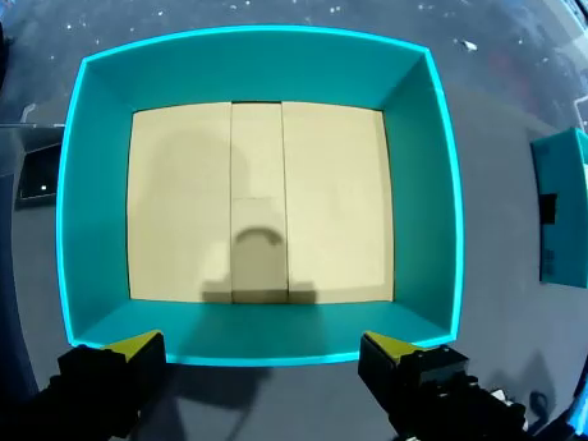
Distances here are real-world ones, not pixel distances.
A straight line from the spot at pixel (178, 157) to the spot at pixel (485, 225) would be 19.0 in long.
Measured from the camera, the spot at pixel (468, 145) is 14.9 in away.
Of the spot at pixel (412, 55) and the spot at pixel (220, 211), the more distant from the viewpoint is the spot at pixel (220, 211).
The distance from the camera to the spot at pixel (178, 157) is 12.7 in.
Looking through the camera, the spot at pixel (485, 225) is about 14.7 in away.
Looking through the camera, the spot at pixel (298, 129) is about 13.5 in away.
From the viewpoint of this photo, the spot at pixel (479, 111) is 15.3 in away.
